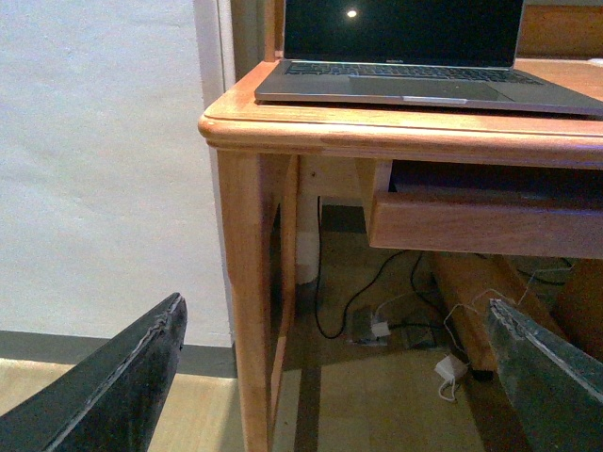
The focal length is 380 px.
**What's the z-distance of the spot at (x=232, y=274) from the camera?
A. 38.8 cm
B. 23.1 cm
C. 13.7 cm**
A. 38.8 cm

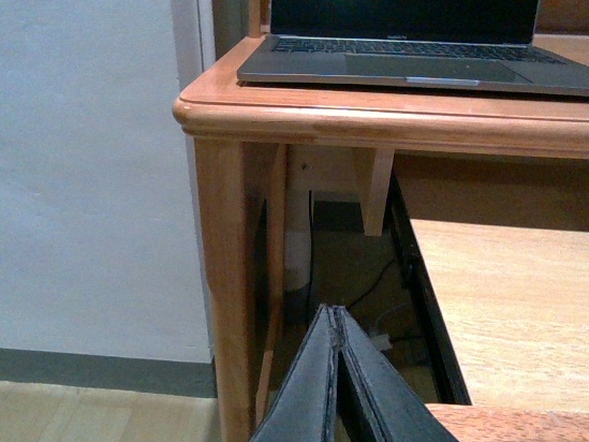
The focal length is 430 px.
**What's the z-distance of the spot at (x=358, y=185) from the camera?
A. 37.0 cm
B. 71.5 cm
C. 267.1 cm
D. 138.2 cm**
A. 37.0 cm

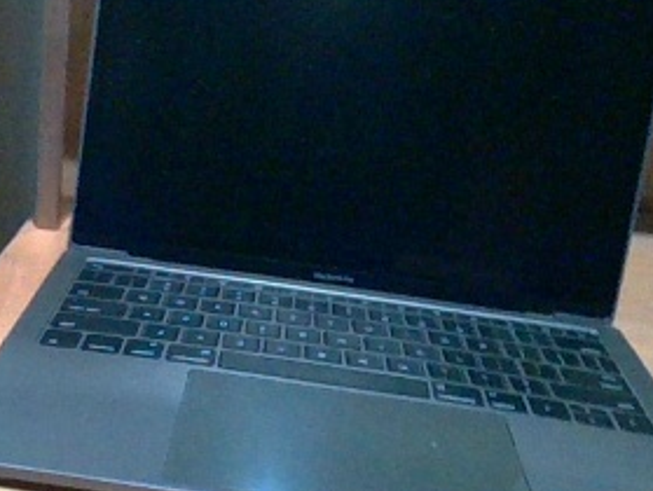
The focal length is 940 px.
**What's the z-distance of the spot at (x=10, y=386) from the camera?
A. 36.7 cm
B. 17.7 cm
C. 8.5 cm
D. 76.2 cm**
A. 36.7 cm

